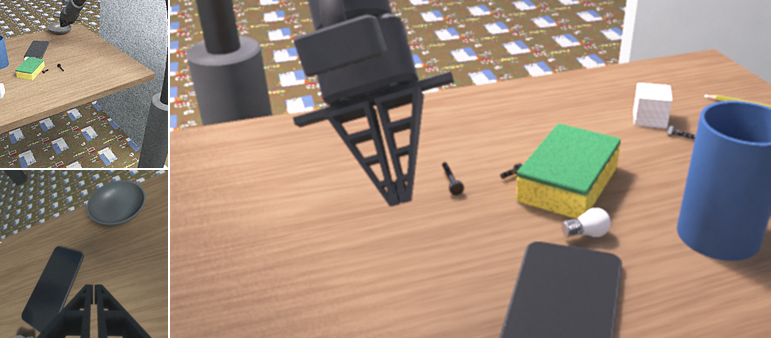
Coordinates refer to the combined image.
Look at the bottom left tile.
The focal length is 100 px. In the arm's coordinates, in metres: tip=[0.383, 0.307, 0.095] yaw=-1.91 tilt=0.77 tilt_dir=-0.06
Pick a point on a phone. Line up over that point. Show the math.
Phone: at (52, 288)
Where the gripper would land if it went straight down: (109, 293)
Offset right in the picture: about -0.108 m
Offset up in the picture: about 0.009 m
Picture right, in the arm's axes = (cos(yaw), sin(yaw)) = (cos(-1.91), sin(-1.91)) = (-0.333, -0.943)
Picture up, in the arm's axes = (-sin(yaw), cos(yaw)) = (0.943, -0.333)
Move = offset right * picture right + offset up * picture up = -0.108 * (-0.333, -0.943) + 0.009 * (0.943, -0.333) = (0.044, 0.099) m
Target = tip + move = (0.383, 0.307) + (0.044, 0.099) = (0.427, 0.406) m
Length of the move = sqrt(0.044^2 + 0.099^2) = 0.108 m
Lined up before moving (within 0.02 m)? 0.108 >= 0.02, so no
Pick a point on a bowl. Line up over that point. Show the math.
Bowl: at (116, 203)
Where the gripper would land if it went straight down: (109, 293)
Offset right in the picture: about 0.030 m
Offset up in the picture: about 0.198 m
Picture right, in the arm's axes = (cos(yaw), sin(yaw)) = (cos(-1.91), sin(-1.91)) = (-0.333, -0.943)
Picture up, in the arm's axes = (-sin(yaw), cos(yaw)) = (0.943, -0.333)
Move = offset right * picture right + offset up * picture up = 0.030 * (-0.333, -0.943) + 0.198 * (0.943, -0.333) = (0.177, -0.094) m
Target = tip + move = (0.383, 0.307) + (0.177, -0.094) = (0.560, 0.213) m
Length of the move = sqrt(0.177^2 + (-0.094)^2) = 0.200 m
Lined up before moving (within 0.02 m)? 0.200 >= 0.02, so no
